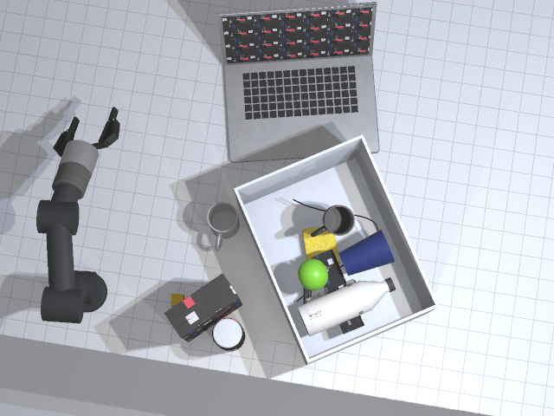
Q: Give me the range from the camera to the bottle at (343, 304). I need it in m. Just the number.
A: 2.57
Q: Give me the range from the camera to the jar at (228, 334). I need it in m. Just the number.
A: 2.59
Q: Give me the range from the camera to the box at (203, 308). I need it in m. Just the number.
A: 2.54
